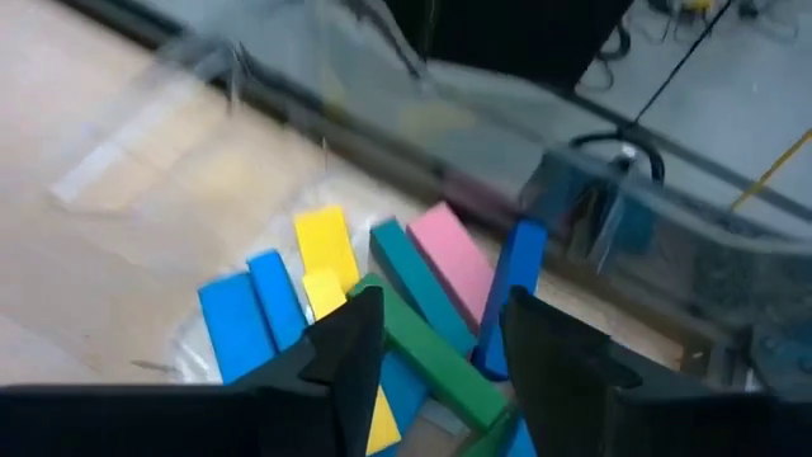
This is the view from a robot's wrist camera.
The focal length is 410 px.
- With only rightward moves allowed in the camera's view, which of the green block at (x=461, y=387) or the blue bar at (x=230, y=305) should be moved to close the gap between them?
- the blue bar
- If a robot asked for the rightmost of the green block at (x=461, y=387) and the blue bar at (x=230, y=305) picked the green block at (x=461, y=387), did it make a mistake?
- no
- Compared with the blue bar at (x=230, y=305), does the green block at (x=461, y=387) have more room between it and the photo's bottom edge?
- no
